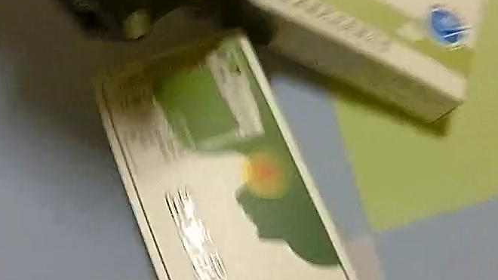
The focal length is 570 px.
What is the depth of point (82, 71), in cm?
20.7
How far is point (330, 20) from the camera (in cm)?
19.0
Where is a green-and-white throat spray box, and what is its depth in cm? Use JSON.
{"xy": [232, 208], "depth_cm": 17.0}
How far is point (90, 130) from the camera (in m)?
0.20
